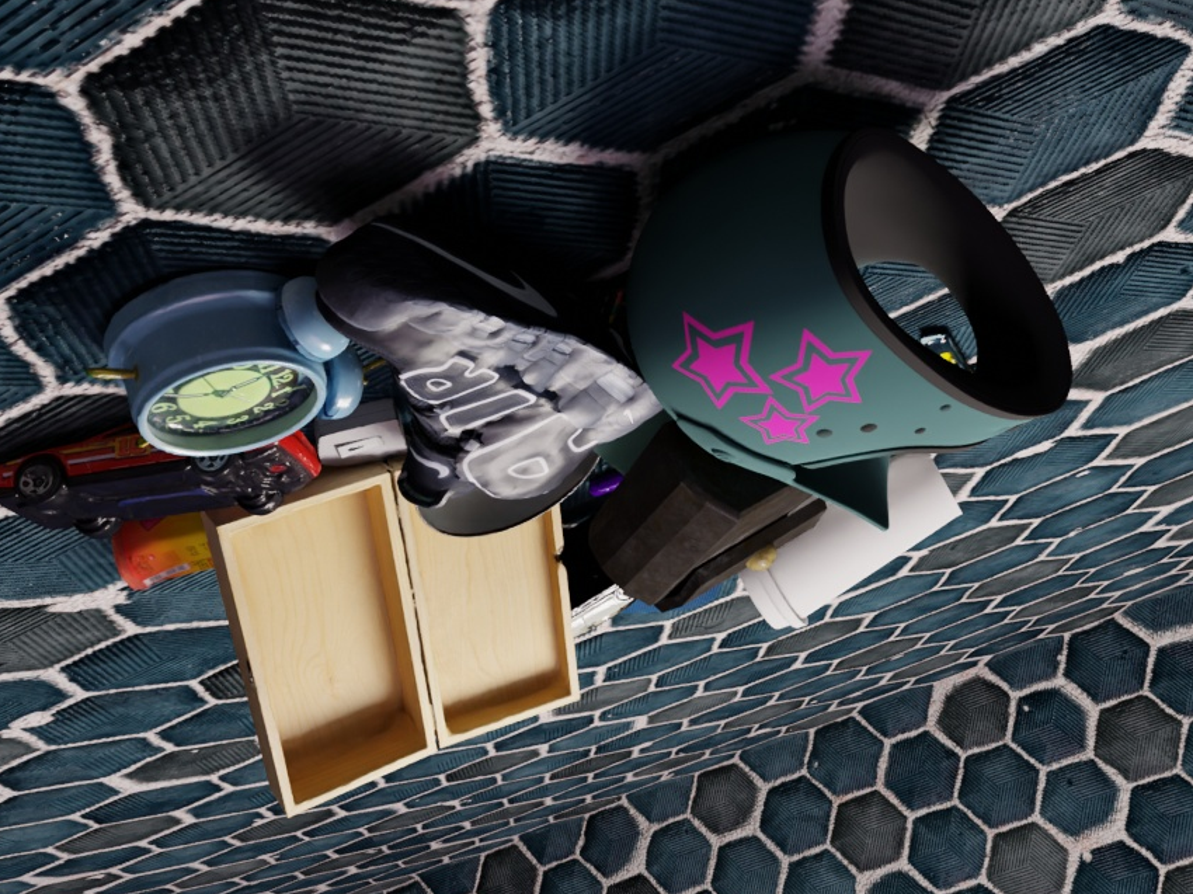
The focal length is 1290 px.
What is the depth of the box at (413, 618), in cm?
97.1
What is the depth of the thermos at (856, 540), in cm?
131.2
